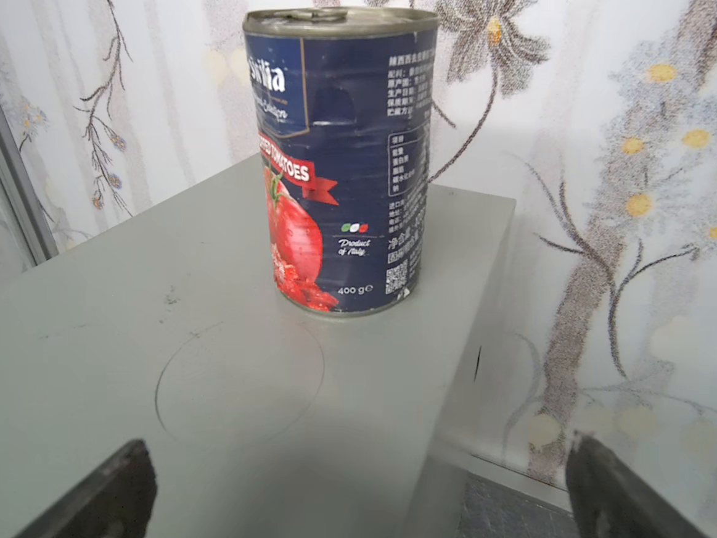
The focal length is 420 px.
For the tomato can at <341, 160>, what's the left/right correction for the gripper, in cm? left 0.5 centimetres
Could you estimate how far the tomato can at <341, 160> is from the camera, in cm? 15.0 centimetres
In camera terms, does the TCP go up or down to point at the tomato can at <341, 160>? up
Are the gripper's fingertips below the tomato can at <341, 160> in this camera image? yes
